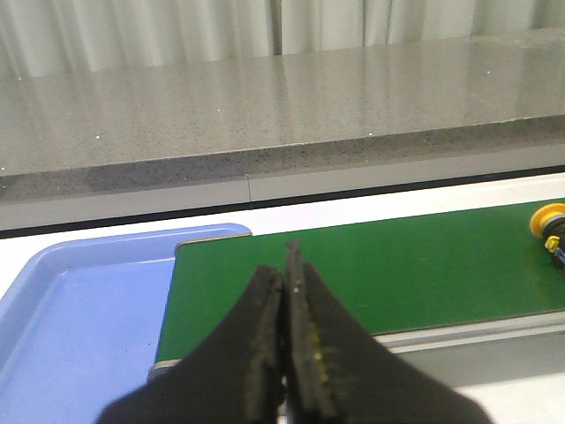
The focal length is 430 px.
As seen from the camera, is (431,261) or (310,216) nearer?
(431,261)

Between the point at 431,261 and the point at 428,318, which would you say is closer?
the point at 428,318

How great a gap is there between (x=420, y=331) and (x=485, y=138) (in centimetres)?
36.3

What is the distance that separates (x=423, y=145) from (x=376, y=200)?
0.316 feet

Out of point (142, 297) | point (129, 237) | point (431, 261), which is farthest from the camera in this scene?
point (129, 237)

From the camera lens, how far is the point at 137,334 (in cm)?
41.5

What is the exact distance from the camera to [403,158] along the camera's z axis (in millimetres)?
592

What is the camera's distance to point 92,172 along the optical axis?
1.817 feet

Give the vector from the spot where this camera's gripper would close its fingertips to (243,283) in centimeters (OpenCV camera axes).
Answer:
(-3.4, 4.4, 26.0)

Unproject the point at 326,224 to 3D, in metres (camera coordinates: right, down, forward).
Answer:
(0.056, 0.039, 0.562)

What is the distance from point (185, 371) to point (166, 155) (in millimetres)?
524

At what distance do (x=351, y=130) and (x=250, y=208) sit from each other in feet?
0.582

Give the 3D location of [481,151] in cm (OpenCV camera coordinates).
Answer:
(27.0, -5.8, 59.7)

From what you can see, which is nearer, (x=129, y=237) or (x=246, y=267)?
(x=246, y=267)

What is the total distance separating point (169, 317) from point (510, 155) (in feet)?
1.648

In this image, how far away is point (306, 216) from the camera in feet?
1.903

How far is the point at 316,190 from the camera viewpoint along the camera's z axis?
60.5 centimetres

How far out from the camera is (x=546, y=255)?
1.241 feet

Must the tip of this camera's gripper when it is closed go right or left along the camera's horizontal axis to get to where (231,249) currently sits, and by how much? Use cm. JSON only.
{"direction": "left", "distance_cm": 4.9}

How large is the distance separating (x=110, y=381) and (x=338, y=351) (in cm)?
36.4

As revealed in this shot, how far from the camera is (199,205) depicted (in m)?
0.597

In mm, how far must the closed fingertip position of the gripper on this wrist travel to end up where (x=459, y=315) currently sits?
257

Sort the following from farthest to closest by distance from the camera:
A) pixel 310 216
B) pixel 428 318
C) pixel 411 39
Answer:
pixel 411 39, pixel 310 216, pixel 428 318

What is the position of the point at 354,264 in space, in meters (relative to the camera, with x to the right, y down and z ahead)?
(0.063, 0.062, 0.387)

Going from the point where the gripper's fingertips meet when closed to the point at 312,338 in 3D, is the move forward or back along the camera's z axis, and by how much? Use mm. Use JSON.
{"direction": "back", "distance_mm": 41}

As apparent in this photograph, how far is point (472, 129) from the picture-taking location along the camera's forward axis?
22.84 inches

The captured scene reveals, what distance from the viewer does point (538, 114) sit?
2.015ft
